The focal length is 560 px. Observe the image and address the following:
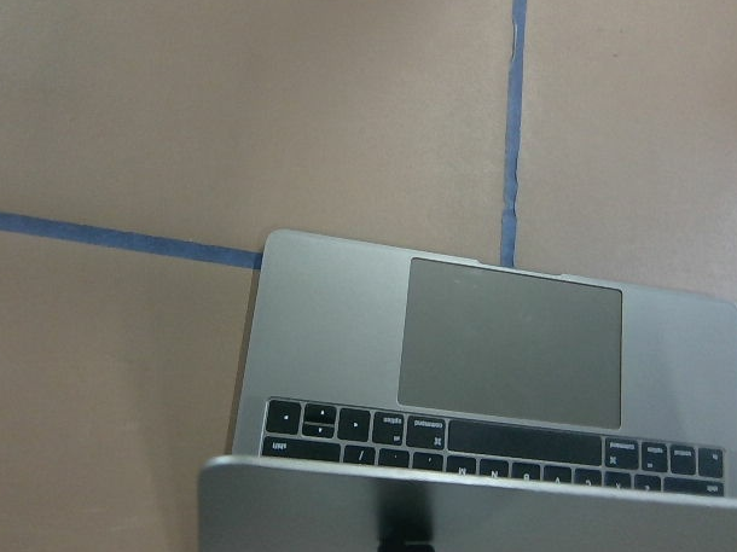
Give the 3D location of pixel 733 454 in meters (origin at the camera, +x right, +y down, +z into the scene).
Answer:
(0.223, 0.109, 0.341)

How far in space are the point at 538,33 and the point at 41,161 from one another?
1.070 feet

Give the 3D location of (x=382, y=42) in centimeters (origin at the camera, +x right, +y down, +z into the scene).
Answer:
(0.9, -15.2, 36.6)

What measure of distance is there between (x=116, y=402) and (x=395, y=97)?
0.24 meters

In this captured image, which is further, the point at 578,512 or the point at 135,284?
the point at 135,284

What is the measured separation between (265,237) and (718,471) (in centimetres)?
30.4

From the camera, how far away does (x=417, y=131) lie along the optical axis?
35.7 cm

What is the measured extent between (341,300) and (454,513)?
0.557 feet

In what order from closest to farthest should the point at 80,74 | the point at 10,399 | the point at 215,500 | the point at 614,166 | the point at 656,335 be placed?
the point at 215,500 < the point at 10,399 < the point at 80,74 < the point at 656,335 < the point at 614,166

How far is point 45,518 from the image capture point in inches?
10.87

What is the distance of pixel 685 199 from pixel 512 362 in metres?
0.18

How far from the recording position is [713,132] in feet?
1.31

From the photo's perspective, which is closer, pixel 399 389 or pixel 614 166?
pixel 399 389

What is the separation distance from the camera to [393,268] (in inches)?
12.86

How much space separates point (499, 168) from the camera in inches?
14.25

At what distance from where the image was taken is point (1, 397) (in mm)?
284

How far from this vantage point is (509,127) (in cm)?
37.0

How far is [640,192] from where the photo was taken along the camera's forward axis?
378 mm

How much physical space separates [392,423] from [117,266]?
0.17 metres

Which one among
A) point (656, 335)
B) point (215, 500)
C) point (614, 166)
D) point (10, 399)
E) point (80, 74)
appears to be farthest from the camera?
point (614, 166)

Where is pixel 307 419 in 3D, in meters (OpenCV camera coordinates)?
(-0.033, 0.077, 0.300)

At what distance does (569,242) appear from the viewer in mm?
360

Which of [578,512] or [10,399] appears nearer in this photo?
[578,512]
